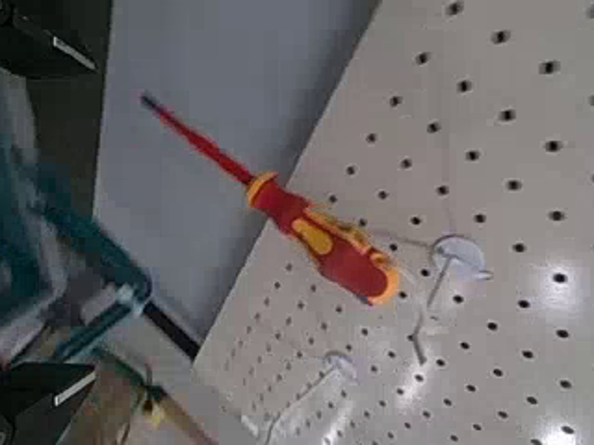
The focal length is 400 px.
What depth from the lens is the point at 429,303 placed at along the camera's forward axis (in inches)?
11.43

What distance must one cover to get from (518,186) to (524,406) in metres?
0.171

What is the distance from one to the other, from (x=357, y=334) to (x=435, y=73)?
22.2cm

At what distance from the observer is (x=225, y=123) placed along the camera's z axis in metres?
0.373

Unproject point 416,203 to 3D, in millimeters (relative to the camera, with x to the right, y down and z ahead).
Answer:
(81, -13, 274)

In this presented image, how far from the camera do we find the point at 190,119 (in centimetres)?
39.5

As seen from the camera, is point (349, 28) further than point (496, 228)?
Yes

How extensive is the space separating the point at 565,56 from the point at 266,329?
1.101ft

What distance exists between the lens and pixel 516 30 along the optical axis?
208 mm

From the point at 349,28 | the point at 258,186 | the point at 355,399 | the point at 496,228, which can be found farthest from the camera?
the point at 355,399

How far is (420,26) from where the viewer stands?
0.757 feet

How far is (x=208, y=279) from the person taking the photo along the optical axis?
489 mm

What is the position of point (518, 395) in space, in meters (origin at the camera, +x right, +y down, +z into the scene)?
(0.161, 0.127, 0.293)

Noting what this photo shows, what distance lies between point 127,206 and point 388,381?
38.2cm

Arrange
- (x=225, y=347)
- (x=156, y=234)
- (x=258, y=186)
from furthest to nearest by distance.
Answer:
(x=156, y=234) > (x=225, y=347) > (x=258, y=186)

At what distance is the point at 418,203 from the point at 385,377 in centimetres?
17.2

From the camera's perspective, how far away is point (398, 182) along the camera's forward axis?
275 millimetres

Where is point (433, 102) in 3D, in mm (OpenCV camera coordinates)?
(81, -72, 243)

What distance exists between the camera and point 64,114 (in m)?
0.454

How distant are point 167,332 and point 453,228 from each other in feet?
1.423

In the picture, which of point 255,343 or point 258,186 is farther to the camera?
point 255,343

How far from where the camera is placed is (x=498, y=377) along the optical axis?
29.5 cm

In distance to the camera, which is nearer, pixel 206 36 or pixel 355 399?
pixel 206 36
